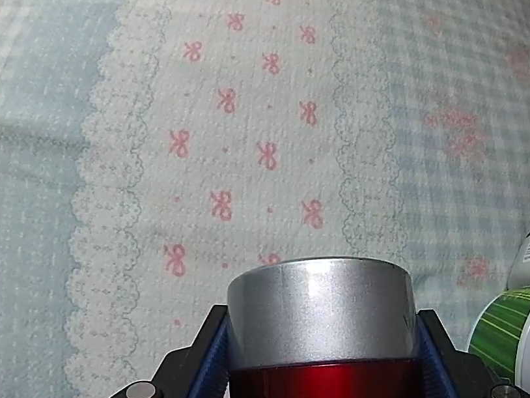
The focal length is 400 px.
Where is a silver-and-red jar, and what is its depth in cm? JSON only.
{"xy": [322, 345], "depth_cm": 8.4}
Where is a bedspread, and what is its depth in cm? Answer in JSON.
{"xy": [260, 78], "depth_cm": 22.2}
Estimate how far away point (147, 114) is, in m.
0.195
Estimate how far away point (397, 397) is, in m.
0.089
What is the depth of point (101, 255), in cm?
17.0
